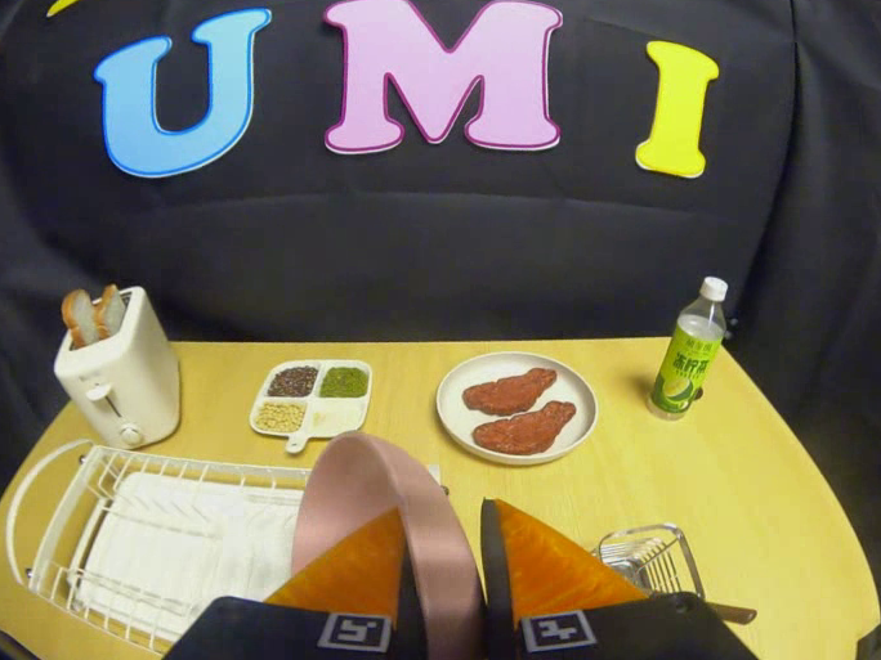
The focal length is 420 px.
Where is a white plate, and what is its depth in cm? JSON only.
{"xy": [486, 367], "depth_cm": 55.6}
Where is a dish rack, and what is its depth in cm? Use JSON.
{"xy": [171, 528], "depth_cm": 31.8}
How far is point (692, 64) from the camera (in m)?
0.477
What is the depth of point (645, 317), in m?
0.764
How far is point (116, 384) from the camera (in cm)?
35.8
